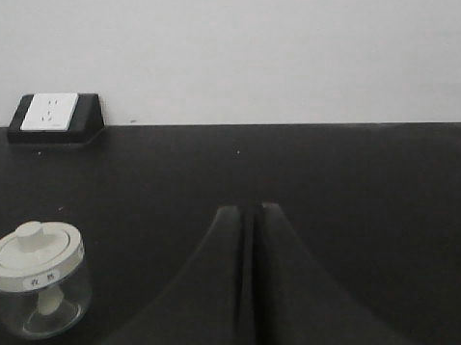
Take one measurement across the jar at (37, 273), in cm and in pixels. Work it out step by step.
Physical size ≈ 10.2 cm
Edge pixels: (28, 223), (50, 336)
Size in pixels = sqrt((50 - 28)^2 + (336 - 223)^2) = 115 px
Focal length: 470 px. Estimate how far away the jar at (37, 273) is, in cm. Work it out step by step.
Distance = focal length * physical size / size in pixels = 470 * 10.2 / 115 = 41.7 cm
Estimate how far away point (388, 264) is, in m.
0.50
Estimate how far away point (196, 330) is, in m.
0.07
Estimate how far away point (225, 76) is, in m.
0.87
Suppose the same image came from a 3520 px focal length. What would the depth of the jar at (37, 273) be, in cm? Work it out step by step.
Distance = focal length * physical size / size in pixels = 3520 * 10.2 / 115 = 312.2 cm
